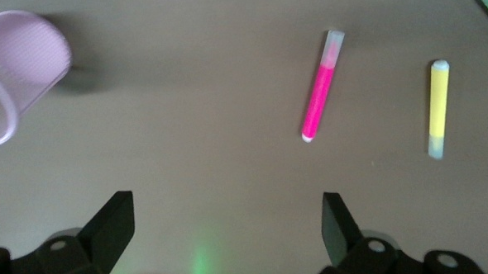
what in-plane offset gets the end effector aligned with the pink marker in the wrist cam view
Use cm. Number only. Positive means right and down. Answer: [9, -4]
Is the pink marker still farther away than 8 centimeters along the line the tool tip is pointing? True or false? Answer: True
